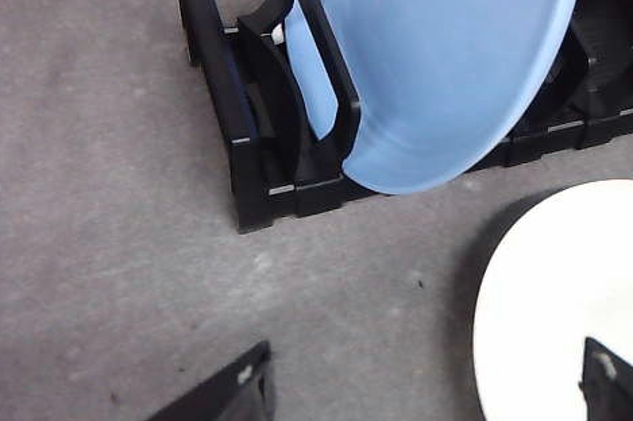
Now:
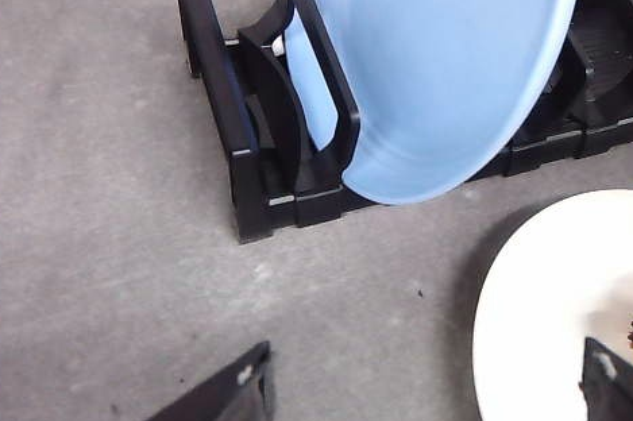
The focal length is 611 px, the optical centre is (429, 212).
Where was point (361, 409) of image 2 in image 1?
[361, 399]
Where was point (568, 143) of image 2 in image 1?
[569, 134]
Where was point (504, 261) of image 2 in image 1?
[505, 251]
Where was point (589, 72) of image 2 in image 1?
[591, 61]
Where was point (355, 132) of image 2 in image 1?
[356, 121]
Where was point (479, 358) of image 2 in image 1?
[480, 348]
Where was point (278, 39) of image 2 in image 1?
[278, 27]
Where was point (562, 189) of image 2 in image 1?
[563, 180]
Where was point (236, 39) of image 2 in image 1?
[236, 27]
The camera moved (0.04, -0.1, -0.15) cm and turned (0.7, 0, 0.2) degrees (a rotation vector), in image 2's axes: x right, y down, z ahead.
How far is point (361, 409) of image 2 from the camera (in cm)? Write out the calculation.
In image 1: (361, 399)
Lens distortion: small
Without the rotation = (361, 399) rotated by (-0.7, 0, -0.2) degrees = (361, 407)
Parallax in y = 407 − 409 = -2 px, too small to triangulate
Estimated depth ≈ 28.7 cm
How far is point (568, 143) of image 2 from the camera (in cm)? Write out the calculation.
In image 1: (569, 134)
Lens distortion: small
Without the rotation = (569, 134) rotated by (-0.7, 0, -0.2) degrees = (569, 141)
Parallax in y = 141 − 143 = -2 px, too small to triangulate
Estimated depth ≈ 37.0 cm
